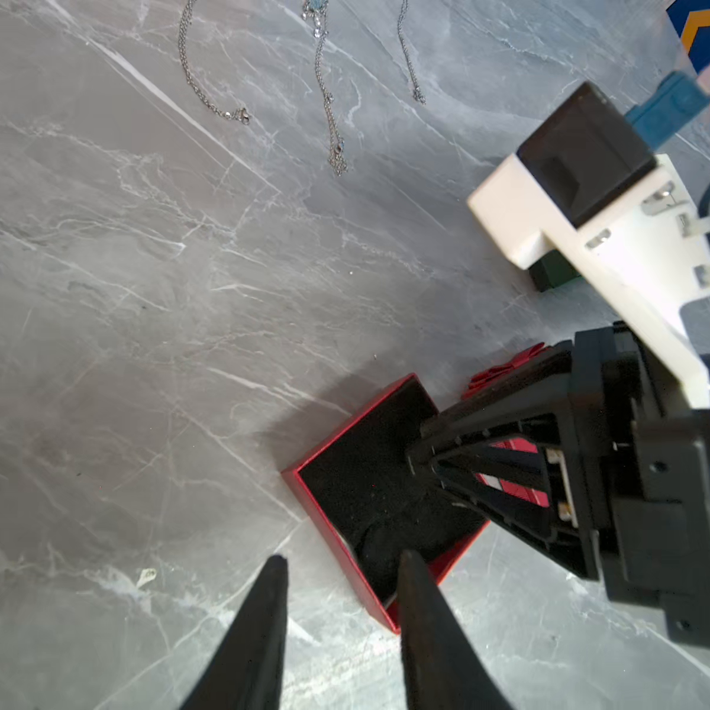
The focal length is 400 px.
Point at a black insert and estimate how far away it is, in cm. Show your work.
Pixel: (362, 468)
Opposite edges: (355, 423), (440, 554)
Size in pixels = √((440 - 355)² + (554 - 423)²) = 156 px
Physical size ≈ 7.6 cm
Distance = focal length × physical size / size in pixels = 400 × 7.6 / 156 = 19.5 cm
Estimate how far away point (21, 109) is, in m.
0.209
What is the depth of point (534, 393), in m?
0.141
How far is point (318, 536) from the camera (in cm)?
20.4
